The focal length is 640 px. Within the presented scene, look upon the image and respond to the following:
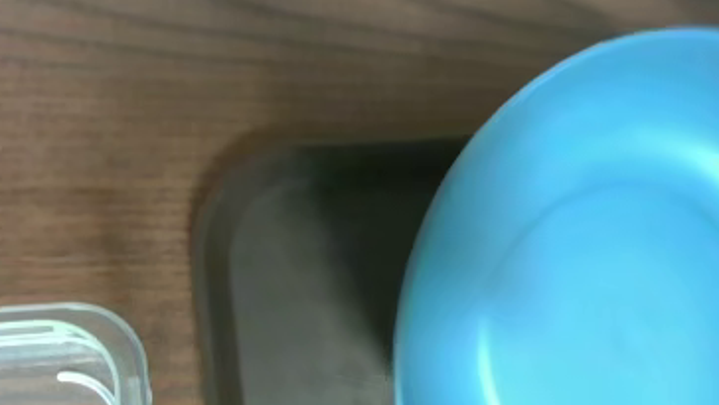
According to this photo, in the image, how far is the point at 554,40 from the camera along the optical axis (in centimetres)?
34.2

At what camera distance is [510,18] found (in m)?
0.339

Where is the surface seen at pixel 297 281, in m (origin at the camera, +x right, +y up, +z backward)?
(-0.026, -0.034, -0.277)

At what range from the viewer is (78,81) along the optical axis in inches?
11.10

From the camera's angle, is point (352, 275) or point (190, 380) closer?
point (190, 380)

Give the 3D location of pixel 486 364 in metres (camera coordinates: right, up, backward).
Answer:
(0.042, -0.054, -0.210)

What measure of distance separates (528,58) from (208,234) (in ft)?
0.612

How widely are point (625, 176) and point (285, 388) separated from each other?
15.7 centimetres

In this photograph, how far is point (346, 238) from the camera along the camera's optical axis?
287mm

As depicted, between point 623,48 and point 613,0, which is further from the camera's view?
point 613,0

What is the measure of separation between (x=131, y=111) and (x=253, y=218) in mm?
70

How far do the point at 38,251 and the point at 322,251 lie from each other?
0.115 m

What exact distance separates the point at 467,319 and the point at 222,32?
180mm

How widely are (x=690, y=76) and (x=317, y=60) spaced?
164 mm

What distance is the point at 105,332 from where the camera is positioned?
0.257 meters

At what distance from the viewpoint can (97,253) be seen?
0.870 ft

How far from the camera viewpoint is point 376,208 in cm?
29.4

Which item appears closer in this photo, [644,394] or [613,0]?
[644,394]

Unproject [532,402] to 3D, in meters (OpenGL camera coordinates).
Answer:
(0.059, -0.068, -0.213)

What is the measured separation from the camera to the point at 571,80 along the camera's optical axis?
20.3 cm

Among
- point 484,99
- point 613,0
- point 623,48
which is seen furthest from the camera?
point 613,0

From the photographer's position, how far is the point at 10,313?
0.826 feet

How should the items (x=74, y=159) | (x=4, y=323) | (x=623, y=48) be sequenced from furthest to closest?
(x=74, y=159) → (x=4, y=323) → (x=623, y=48)
